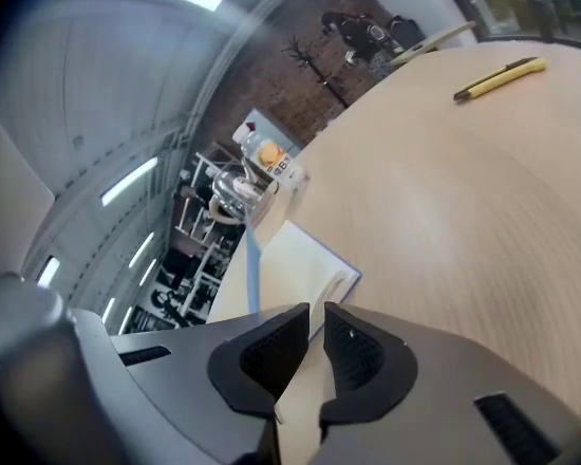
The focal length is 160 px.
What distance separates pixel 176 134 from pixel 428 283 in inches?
164.63

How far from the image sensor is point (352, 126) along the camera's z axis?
0.349 metres

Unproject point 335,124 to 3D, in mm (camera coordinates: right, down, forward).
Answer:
(164, -420, 522)

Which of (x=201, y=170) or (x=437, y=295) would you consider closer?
(x=437, y=295)

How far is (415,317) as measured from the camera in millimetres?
71

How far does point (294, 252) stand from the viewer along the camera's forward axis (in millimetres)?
222

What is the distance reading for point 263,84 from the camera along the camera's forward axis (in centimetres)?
212.9

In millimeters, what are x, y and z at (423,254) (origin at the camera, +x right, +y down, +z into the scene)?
(89, 16, 86)

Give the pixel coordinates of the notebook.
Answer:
[291, 264]

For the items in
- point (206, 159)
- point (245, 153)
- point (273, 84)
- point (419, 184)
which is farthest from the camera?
point (206, 159)

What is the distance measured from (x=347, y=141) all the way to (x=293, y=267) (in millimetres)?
308

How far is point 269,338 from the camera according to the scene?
2.77 inches

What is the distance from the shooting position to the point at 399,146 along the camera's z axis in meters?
0.159

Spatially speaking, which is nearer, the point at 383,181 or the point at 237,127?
the point at 383,181

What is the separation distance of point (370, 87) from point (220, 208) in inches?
114.32

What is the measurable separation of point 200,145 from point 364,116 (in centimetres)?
405.8

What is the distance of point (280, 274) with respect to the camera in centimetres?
21.7

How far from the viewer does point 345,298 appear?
0.121m
